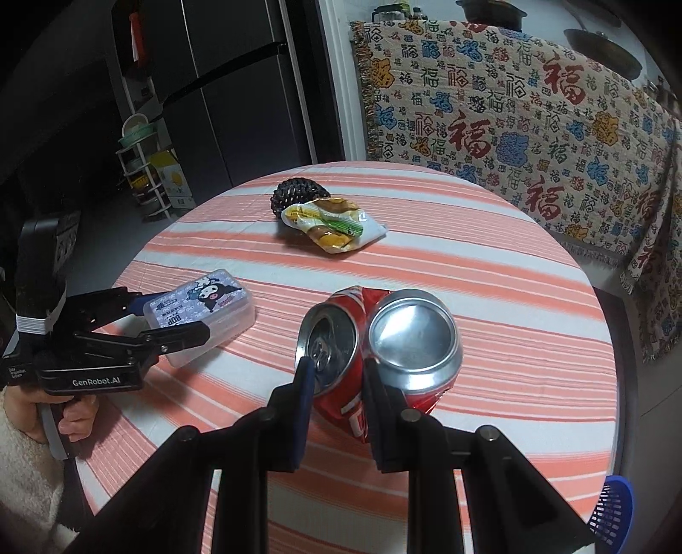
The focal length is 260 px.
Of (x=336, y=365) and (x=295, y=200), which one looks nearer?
(x=336, y=365)

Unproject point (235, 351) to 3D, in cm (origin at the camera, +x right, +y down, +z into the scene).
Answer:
(-8.5, 5.2, 20.8)

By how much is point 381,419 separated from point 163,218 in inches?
86.09

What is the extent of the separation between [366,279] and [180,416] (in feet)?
0.68

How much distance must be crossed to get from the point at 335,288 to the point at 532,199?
663mm

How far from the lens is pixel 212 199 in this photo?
44.9 centimetres

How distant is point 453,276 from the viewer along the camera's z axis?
0.23 m

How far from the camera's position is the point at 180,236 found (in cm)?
36.8

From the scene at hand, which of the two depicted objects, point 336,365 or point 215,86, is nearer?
point 336,365

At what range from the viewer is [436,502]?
1.62 inches

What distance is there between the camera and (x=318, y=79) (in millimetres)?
548

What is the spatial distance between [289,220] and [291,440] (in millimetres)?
214

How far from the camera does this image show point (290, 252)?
289 mm

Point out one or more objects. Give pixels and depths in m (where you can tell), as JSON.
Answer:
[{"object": "crushed red can", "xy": [384, 337], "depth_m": 0.119}, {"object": "blue perforated basket", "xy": [614, 507]}, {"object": "dark fridge", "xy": [239, 107], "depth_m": 0.713}, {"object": "rack", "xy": [145, 171], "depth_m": 1.370}]

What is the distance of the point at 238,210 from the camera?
15.35 inches

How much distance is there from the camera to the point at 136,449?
145 mm

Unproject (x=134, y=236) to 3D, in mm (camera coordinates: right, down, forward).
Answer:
(-1625, -433, 1633)

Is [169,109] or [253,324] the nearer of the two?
[253,324]
